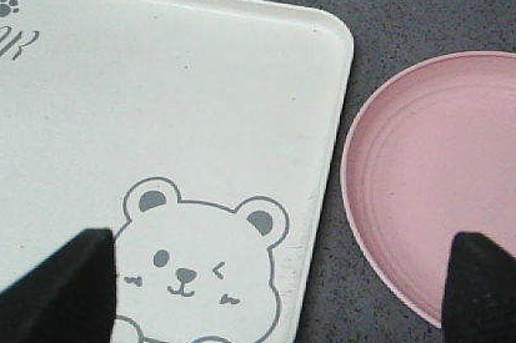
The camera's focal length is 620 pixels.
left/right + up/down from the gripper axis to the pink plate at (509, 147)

Right: 14.8 centimetres and down: 9.1 centimetres.

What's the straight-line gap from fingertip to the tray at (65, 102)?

34.9 centimetres.

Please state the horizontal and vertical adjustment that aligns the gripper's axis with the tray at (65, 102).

Left: 15.0 centimetres and down: 7.2 centimetres.

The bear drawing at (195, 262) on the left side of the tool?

Yes.

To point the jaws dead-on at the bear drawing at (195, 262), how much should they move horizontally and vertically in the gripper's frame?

Left: 5.1 centimetres and down: 13.9 centimetres.

